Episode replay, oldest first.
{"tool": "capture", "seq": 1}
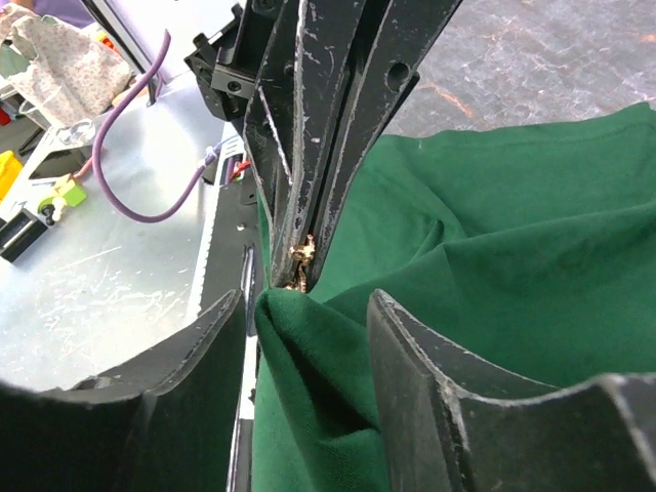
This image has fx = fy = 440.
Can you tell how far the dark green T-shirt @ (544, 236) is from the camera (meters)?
0.307 meters.
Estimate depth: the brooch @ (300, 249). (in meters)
0.151 meters.
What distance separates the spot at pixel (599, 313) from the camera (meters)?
0.281 meters.
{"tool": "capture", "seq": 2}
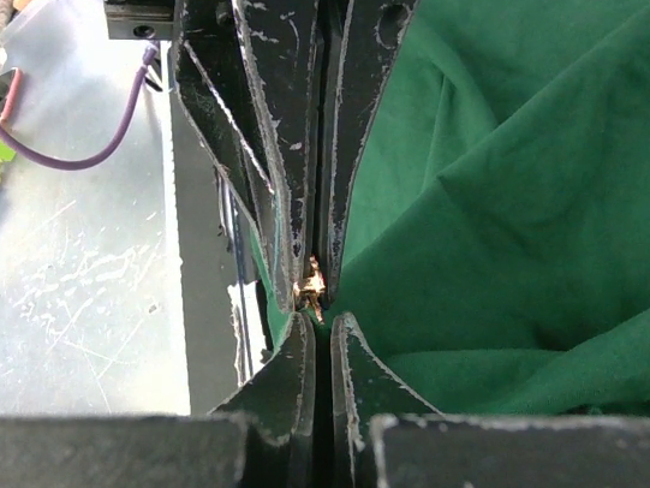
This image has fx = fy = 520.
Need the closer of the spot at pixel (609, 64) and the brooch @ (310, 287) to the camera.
The brooch @ (310, 287).
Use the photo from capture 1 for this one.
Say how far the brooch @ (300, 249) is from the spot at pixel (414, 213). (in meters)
0.251 meters.
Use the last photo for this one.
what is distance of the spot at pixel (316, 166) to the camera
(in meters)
0.130 meters.
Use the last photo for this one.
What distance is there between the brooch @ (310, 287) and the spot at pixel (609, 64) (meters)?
0.185 meters.
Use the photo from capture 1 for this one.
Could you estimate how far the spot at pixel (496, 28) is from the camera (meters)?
0.511 meters.
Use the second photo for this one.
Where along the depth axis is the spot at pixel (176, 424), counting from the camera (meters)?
0.034 meters.
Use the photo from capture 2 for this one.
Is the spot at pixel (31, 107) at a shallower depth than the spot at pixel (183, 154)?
No.
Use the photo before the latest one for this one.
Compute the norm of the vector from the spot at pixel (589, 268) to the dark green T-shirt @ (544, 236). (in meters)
0.035 meters.
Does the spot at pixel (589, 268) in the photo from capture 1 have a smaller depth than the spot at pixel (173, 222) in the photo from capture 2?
Yes.
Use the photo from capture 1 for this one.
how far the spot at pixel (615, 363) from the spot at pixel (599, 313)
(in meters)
0.033 meters.
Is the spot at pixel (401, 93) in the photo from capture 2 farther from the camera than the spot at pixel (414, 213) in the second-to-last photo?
No.
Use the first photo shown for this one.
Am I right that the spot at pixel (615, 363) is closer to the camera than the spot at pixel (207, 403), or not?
No.
